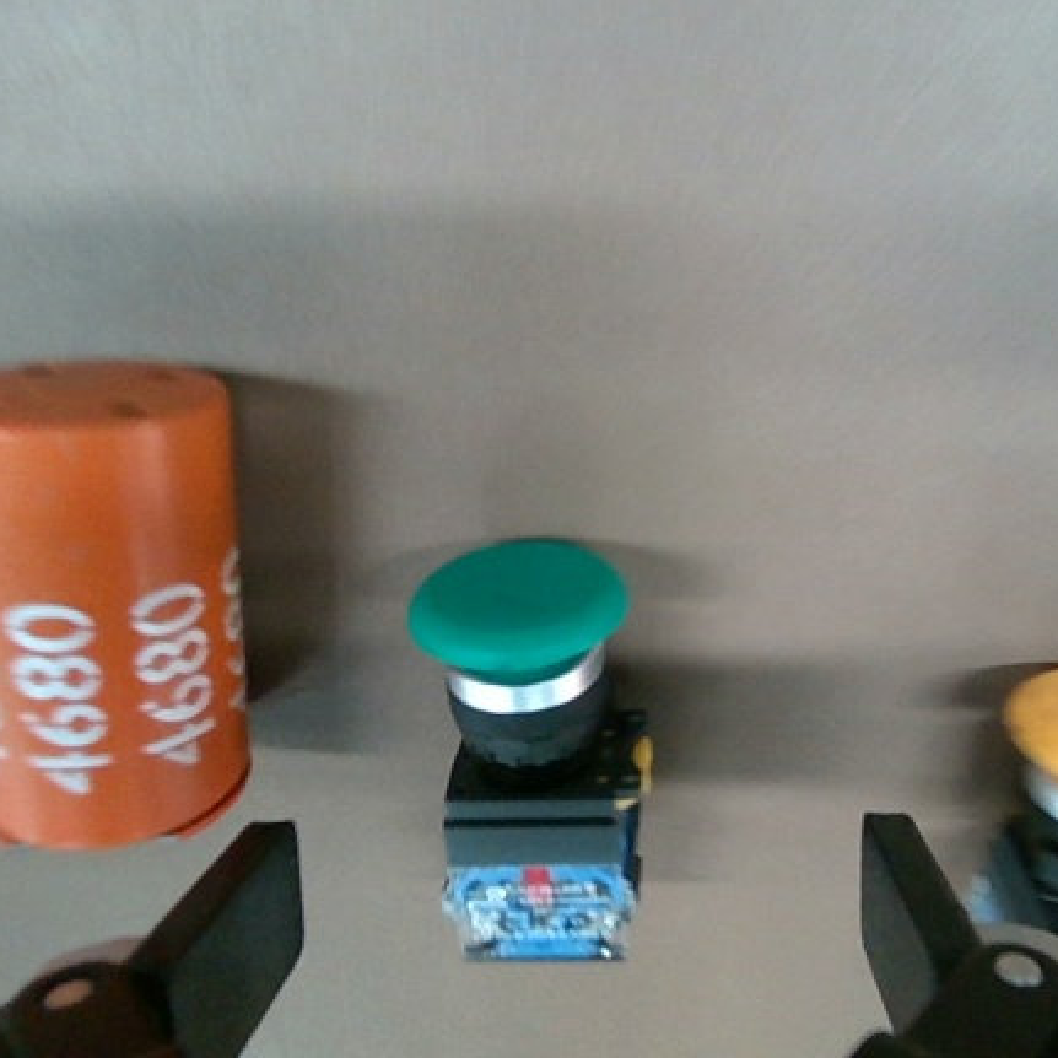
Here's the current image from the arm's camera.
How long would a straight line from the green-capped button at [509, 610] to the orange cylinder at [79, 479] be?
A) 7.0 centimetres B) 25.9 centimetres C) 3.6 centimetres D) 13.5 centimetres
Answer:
A
